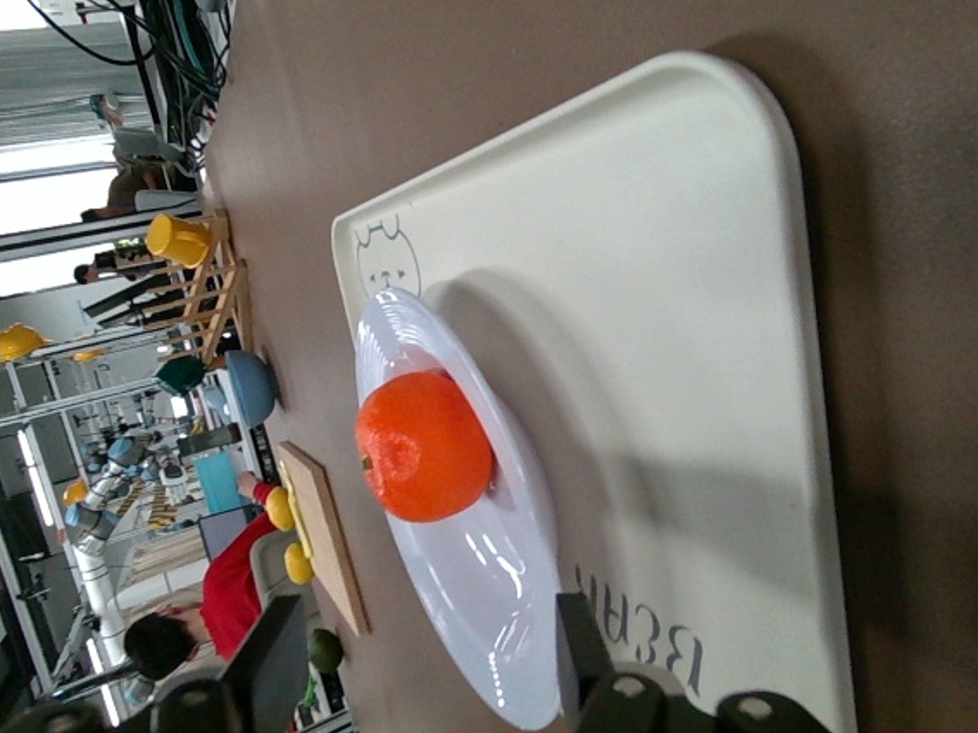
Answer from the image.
Up-down offset from the TCP line to the plate at column 495, row 623, per the wrist camera? A rough figure will do. Tell me briefly.
Estimate: 9cm down.
What is the distance that the fingertips are from the tray at column 677, row 290? A rough figure will do. Tell me briefly.
11cm in a straight line.
After going 6cm forward, am I still short of the orange at column 421, row 445?
yep
Teleop check — nudging the hand 7cm forward, would it still be short of the plate at column 495, row 623?
yep
The orange at column 421, row 445, left or right of the fingertips, and how much? A rough figure will do. Tell me briefly.
Should be 1cm left.
Up or down relative to the camera picture to get the arm pointing at the orange at column 421, row 445? Tell me briefly.
Should be up.
